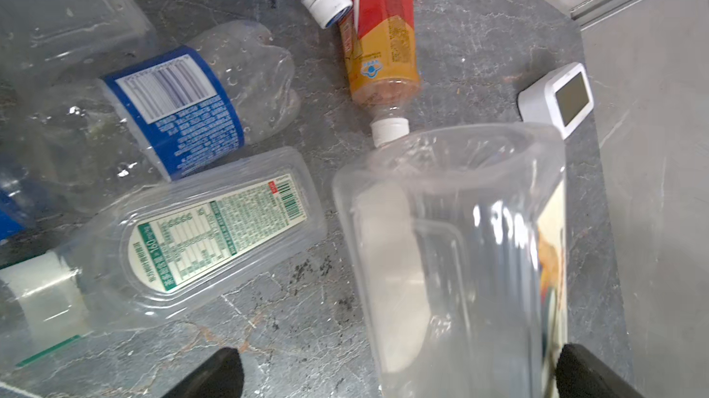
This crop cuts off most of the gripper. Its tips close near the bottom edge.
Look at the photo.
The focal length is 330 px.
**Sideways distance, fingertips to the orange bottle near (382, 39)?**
1.1 cm to the left

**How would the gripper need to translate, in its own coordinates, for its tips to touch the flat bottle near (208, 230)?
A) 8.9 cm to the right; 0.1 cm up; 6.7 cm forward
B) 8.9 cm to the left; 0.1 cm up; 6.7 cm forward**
B) 8.9 cm to the left; 0.1 cm up; 6.7 cm forward

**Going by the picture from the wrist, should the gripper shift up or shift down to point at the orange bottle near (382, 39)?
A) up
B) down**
A) up

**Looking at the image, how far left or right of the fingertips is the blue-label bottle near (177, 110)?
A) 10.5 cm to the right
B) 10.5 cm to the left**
B) 10.5 cm to the left

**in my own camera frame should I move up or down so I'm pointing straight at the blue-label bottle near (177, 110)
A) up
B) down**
A) up

